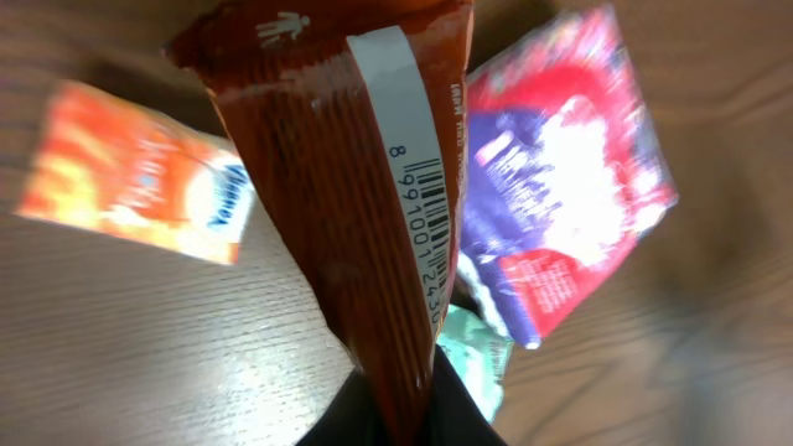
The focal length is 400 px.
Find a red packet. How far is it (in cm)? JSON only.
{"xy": [141, 180], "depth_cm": 14.8}
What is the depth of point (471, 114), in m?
0.17
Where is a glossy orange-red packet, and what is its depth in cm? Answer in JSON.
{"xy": [331, 74], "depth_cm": 7.0}
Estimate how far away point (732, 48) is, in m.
0.31
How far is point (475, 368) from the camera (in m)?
0.21
